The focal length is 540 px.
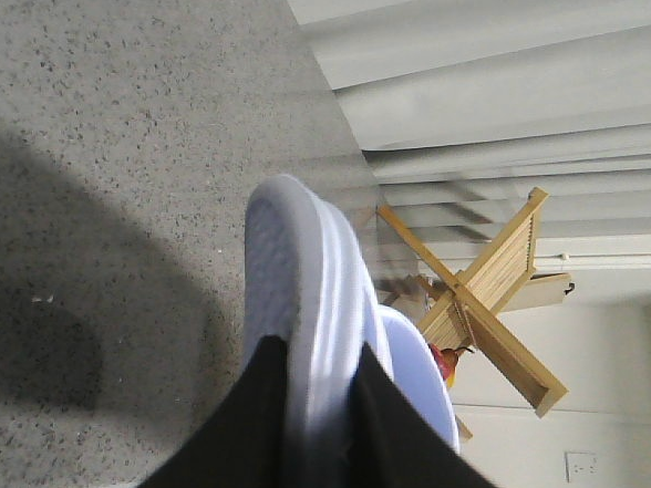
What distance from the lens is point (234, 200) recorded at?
433mm

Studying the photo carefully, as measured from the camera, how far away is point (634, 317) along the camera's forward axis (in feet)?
5.664

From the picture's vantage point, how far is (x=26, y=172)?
239 millimetres

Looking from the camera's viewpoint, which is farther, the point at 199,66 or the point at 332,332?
the point at 199,66

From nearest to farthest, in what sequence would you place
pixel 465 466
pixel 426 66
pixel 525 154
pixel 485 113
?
pixel 465 466 → pixel 426 66 → pixel 485 113 → pixel 525 154

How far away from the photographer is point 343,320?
10.0 cm

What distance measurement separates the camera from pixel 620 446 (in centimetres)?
166.2

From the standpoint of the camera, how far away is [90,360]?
0.903ft

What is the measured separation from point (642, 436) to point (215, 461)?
1912 millimetres

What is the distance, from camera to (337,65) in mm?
666

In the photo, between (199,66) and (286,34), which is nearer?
(199,66)

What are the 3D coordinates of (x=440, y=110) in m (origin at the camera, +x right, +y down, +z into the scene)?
(0.159, -0.186, 0.756)

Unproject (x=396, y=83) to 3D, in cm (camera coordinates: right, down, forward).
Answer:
(9.6, -21.7, 73.2)

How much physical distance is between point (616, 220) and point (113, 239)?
41.16 inches

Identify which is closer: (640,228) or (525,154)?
(525,154)

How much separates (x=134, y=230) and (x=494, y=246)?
682 mm

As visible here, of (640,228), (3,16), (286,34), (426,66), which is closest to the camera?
(3,16)

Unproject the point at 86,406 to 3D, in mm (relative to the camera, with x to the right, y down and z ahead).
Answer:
(-118, 80, 273)

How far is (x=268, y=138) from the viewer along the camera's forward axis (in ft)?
1.648

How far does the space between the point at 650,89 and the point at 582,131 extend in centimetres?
12.2

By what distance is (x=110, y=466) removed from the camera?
0.949ft

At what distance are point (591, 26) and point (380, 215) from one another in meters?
0.473

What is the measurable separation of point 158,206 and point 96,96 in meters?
0.076
